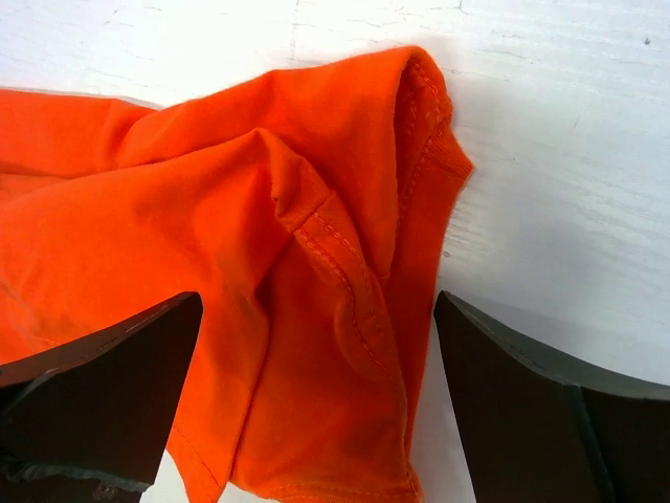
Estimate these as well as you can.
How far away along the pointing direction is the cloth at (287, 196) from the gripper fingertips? 0.5 in
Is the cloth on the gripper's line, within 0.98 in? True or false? false
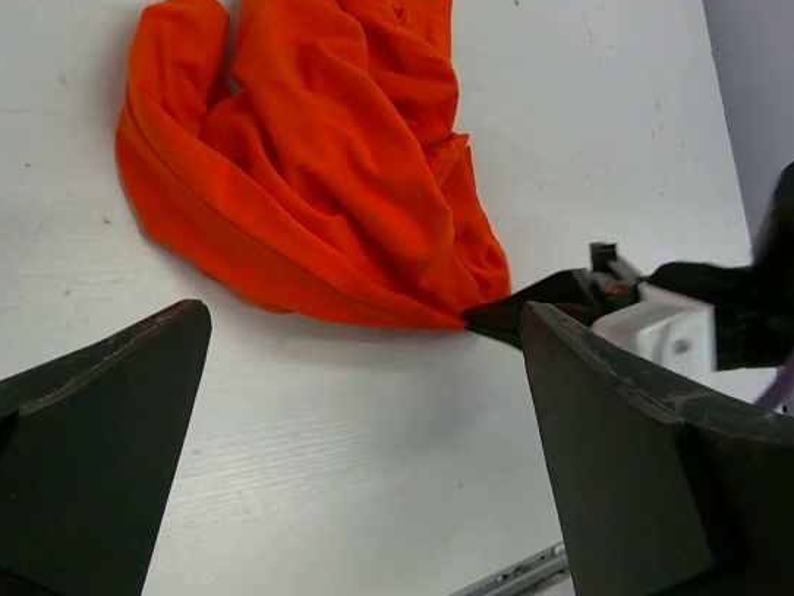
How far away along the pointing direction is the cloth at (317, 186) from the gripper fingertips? 5.7 in
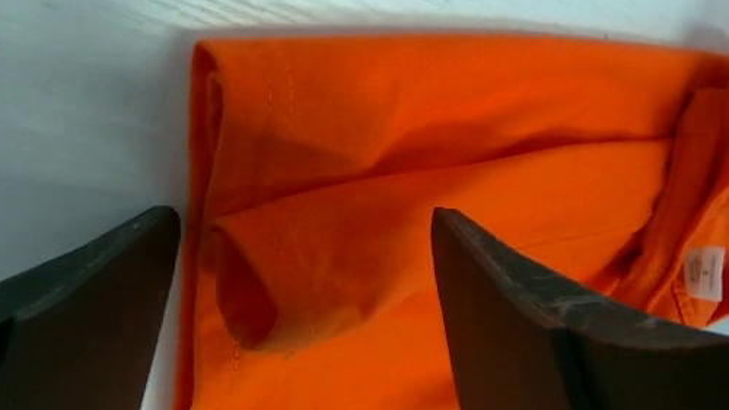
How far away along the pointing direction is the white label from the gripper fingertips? 1.9 in
